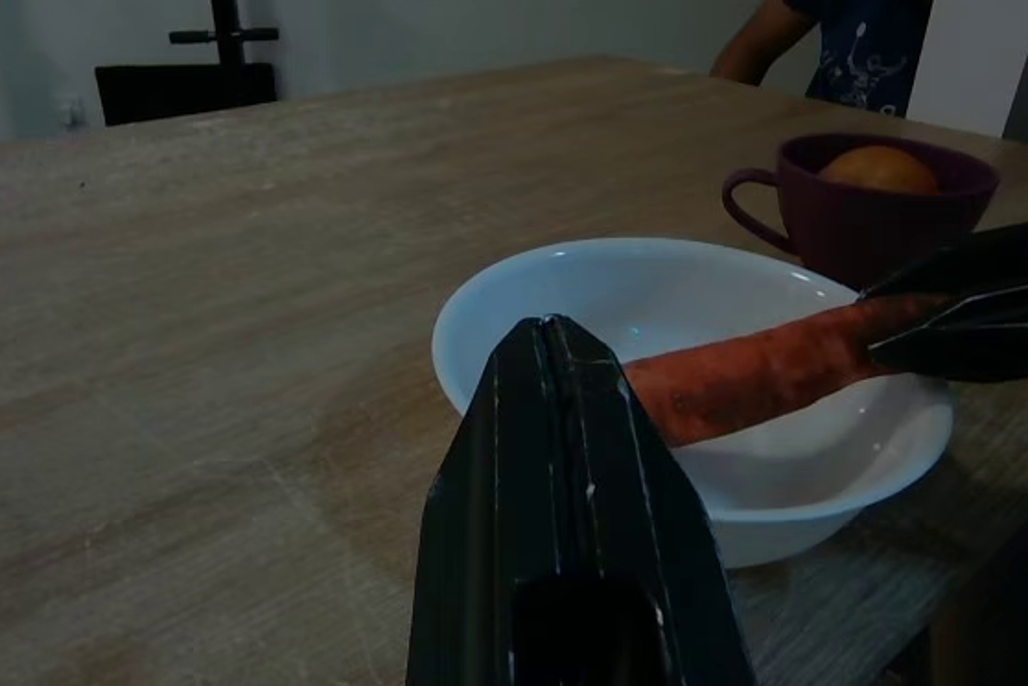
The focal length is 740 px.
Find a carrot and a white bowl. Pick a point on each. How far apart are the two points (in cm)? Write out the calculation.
Carrot: at (712, 391), depth: about 21.4 cm
White bowl: at (785, 484), depth: about 23.9 cm
Difference across the image: about 4.8 cm
Depth difference = 23.9 - 21.4 = 2.5 cm
Distance = sqrt(difference across the image^2 + depth difference^2) = sqrt(4.8^2 + 2.5^2) = 5.4 cm
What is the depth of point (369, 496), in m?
0.241
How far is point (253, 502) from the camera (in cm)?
23.7
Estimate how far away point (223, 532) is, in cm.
22.5
